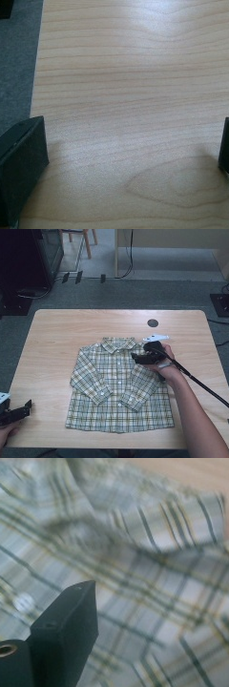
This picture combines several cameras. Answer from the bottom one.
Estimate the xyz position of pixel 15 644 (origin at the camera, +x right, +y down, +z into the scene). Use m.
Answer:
(-0.025, 0.019, 0.068)

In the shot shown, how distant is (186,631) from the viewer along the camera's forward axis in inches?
5.03

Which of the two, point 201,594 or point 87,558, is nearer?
point 201,594

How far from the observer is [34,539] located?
184mm

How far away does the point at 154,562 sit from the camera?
150 mm

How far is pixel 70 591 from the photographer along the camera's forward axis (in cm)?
9.0

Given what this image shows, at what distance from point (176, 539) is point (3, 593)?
0.110 meters

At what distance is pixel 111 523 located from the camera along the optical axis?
15.4 cm

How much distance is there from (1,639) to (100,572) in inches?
2.58

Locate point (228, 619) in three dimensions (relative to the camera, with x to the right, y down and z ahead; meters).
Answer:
(0.053, 0.022, 0.110)

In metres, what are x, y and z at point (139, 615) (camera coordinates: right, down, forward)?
(0.014, 0.024, 0.138)

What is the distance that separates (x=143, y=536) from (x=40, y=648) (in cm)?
9.5

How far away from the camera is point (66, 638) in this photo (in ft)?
0.230

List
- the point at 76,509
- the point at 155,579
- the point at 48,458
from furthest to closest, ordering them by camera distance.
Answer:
the point at 48,458 > the point at 76,509 > the point at 155,579

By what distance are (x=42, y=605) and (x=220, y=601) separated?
103 millimetres

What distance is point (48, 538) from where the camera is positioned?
0.183m

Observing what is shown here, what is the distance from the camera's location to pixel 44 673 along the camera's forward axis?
0.069m

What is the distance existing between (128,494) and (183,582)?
0.286 ft

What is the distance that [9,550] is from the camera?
0.183m

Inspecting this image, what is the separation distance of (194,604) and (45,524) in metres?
0.115

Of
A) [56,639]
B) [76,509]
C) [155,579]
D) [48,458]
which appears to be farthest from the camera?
[48,458]

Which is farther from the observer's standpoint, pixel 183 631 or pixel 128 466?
pixel 128 466

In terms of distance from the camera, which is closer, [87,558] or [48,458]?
[87,558]
